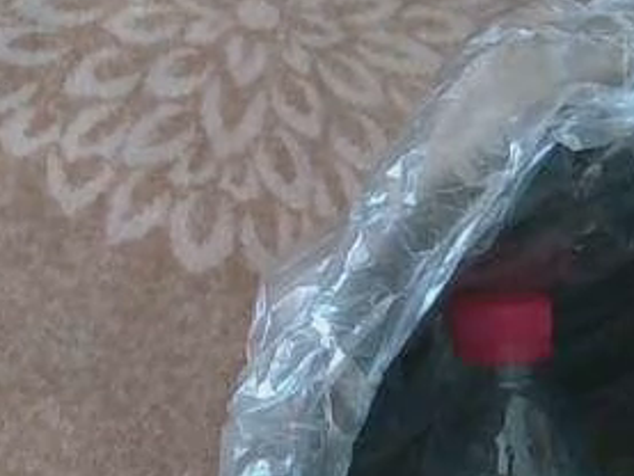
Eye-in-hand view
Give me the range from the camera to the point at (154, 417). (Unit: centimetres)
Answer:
~48.8 cm.
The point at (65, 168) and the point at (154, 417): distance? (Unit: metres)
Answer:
~0.172 m.
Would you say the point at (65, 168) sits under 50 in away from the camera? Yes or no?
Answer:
Yes.
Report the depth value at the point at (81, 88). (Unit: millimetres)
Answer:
~592 mm.
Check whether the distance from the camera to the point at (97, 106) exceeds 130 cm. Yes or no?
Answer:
No.
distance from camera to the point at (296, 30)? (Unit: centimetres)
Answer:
~67.0 cm.
